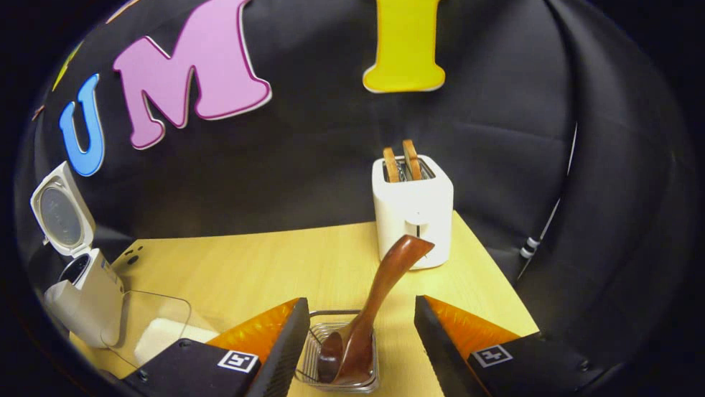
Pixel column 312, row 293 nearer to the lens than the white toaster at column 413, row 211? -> nope
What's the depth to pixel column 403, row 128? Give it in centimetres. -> 42.0 centimetres
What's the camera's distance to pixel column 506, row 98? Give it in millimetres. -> 337 millimetres
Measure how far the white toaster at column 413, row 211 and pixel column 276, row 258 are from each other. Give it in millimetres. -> 310 millimetres
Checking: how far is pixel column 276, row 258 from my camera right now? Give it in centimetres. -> 44.9 centimetres
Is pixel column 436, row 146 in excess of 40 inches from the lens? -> nope
